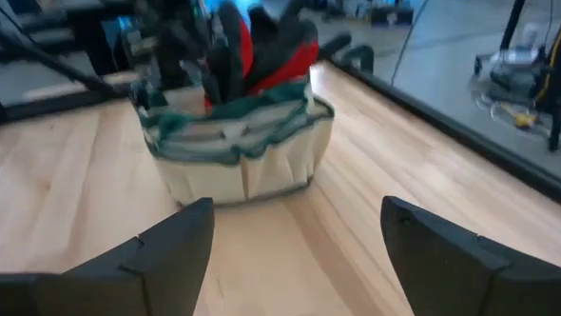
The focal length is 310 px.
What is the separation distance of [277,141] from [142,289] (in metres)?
0.26

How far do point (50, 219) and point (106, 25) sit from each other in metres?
0.87

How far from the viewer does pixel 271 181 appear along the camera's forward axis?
34.9 cm

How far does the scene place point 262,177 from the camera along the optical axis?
1.102 ft

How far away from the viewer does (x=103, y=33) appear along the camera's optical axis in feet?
3.25

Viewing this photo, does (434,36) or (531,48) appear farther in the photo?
(434,36)

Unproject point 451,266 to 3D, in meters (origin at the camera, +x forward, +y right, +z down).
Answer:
(0.073, 0.040, 0.025)

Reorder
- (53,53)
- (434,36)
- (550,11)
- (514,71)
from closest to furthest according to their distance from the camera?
1. (53,53)
2. (514,71)
3. (550,11)
4. (434,36)

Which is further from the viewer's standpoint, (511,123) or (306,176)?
(511,123)

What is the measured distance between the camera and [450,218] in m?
0.34

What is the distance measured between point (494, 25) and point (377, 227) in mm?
4370

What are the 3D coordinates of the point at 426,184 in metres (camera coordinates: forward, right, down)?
(0.386, 0.181, 0.032)

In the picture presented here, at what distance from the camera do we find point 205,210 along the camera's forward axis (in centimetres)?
9.2

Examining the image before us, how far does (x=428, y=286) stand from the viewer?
0.08 meters

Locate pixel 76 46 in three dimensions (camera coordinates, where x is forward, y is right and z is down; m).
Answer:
(0.977, -0.671, -0.368)

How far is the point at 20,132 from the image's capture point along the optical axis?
56.5 centimetres

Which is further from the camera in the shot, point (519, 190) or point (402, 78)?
point (402, 78)

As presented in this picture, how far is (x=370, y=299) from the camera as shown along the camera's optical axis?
27.1 centimetres

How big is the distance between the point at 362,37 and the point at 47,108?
139.30 inches

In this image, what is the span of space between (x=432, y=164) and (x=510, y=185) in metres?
0.09

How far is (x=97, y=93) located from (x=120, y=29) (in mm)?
634

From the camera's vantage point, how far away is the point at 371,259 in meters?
0.30

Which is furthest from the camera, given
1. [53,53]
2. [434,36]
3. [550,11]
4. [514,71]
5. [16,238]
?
[434,36]
